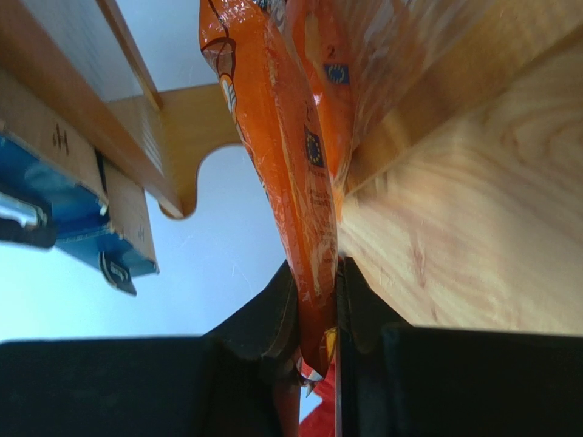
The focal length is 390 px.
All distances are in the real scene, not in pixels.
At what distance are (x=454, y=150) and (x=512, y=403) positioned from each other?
0.536ft

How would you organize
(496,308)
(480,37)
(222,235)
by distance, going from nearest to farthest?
(480,37) → (496,308) → (222,235)

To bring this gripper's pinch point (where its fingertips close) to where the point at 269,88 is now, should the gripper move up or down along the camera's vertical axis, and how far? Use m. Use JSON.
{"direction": "up", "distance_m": 0.052}

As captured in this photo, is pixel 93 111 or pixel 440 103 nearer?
pixel 440 103

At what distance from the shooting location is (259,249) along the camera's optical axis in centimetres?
62.9

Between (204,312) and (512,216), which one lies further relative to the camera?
(204,312)

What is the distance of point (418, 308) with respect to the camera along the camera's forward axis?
253 millimetres

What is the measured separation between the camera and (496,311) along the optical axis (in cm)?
17.0

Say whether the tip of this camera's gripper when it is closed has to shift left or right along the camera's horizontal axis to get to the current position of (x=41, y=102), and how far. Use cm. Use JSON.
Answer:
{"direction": "left", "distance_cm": 9.9}

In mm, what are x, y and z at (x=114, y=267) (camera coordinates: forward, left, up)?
(248, 109, -30)

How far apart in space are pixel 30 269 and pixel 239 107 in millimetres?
585

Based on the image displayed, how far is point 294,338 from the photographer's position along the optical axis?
0.102 meters

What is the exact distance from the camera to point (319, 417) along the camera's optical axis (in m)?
0.443

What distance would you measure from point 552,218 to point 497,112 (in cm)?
4.4

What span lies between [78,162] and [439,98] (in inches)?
5.83

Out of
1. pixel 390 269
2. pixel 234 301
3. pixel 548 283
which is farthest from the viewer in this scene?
pixel 234 301

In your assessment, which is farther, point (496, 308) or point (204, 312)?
point (204, 312)

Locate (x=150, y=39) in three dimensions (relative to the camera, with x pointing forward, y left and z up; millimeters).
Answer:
(501, 176, 225)

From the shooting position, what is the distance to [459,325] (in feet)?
0.676

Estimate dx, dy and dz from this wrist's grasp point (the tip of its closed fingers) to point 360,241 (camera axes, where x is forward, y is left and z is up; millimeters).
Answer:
(192, -52, -3)

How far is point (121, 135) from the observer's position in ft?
0.742

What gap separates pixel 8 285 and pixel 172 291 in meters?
0.218

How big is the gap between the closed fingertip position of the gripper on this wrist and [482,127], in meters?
0.086

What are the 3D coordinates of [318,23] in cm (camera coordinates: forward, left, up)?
(20.9, -1.5, 10.5)

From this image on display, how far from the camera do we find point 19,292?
22.60 inches

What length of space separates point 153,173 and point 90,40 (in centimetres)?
10.3

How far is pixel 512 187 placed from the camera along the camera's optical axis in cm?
14.3
